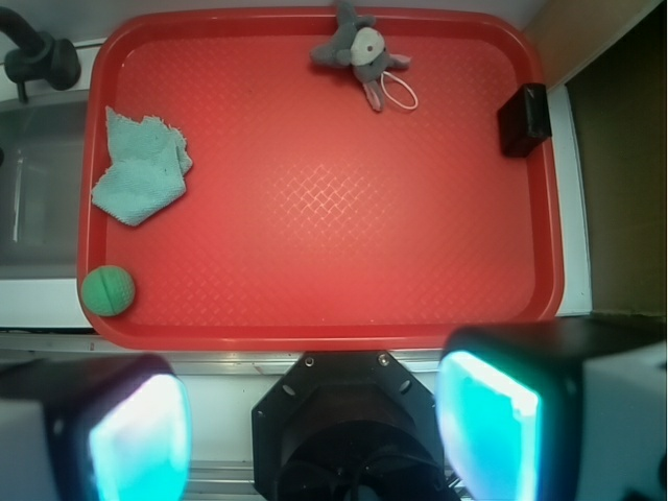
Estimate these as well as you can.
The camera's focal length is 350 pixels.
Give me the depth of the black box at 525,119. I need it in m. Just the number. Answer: 0.27
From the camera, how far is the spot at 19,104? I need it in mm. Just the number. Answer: 305
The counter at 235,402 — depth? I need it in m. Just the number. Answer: 0.28
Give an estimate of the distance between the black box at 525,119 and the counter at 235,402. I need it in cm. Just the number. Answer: 33
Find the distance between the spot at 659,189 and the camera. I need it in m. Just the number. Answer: 0.23
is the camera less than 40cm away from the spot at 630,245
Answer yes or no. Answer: Yes
